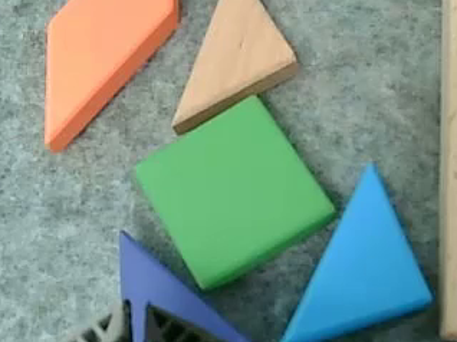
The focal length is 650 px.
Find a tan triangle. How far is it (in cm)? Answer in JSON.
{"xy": [239, 53], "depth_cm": 16.2}
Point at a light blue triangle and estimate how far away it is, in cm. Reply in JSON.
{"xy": [362, 272], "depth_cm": 13.7}
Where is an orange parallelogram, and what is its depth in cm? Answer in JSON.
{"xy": [111, 23], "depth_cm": 17.1}
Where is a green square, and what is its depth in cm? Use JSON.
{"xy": [236, 193], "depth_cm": 14.9}
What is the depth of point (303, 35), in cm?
16.9
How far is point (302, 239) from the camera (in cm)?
15.2
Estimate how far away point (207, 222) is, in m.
0.15
